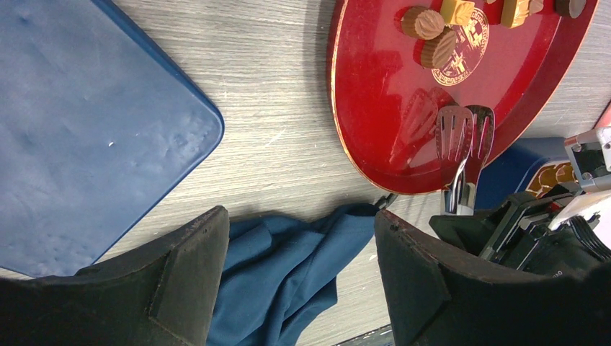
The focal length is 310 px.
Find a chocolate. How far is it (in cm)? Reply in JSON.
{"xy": [423, 23], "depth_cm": 24.5}
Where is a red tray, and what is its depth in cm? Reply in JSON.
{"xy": [504, 71], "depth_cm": 33.9}
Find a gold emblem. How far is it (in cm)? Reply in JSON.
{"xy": [459, 68], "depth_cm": 30.5}
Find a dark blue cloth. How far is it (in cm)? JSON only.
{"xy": [289, 254], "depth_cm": 29.7}
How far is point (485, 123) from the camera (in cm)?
30.8
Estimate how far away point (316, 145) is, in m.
0.286
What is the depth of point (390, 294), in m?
0.120
